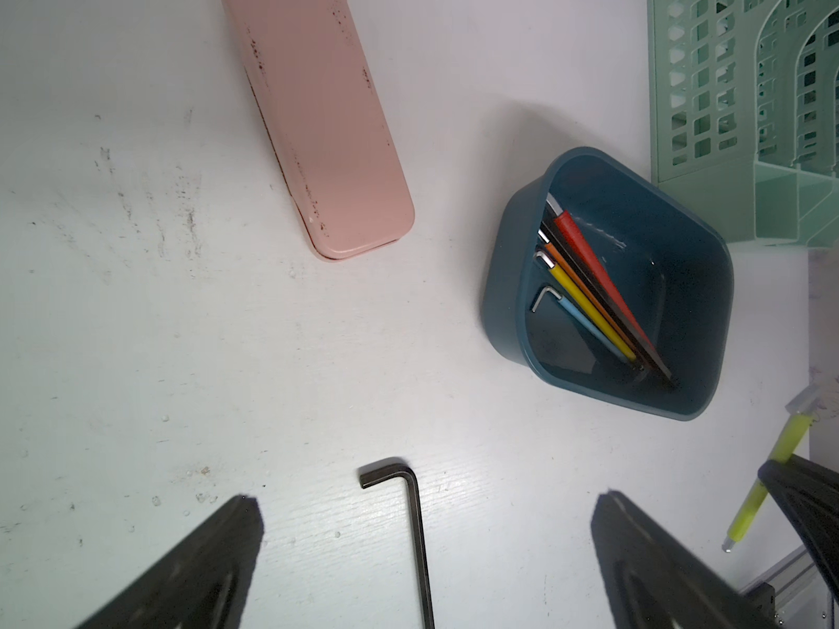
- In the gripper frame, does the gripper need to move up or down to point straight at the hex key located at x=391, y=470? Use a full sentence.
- To aim directly at the hex key located at x=391, y=470, the end effector must shift, in its own frame, down.
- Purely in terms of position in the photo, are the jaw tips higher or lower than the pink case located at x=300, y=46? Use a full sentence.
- The jaw tips are lower in the photo.
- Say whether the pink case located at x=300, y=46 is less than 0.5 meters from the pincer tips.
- Yes
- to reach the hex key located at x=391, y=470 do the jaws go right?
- No
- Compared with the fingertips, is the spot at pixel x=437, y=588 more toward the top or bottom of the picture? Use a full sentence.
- The spot at pixel x=437, y=588 is nearer the bottom of the picture than the fingertips.
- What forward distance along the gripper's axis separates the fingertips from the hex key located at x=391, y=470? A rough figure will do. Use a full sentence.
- The approach depth from the fingertips to the hex key located at x=391, y=470 is about 5 inches.
